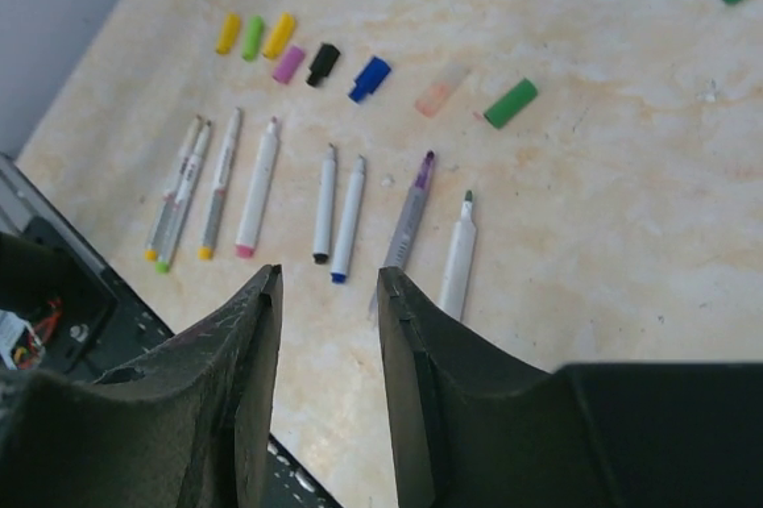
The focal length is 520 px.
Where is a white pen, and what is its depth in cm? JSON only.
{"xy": [261, 178], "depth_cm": 37.4}
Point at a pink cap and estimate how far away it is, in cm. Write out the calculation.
Location: (294, 57)
Edges: (278, 82), (299, 47)
Apparent size = sqrt((299 - 278)**2 + (82 - 47)**2) = 41 px
Actual size ~ 3.3 cm
Depth = focal length * actual size / apparent size = 520 * 3.3 / 41 = 41.9 cm
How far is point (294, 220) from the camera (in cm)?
35.3
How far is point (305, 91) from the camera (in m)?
0.398
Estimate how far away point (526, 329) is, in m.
0.248
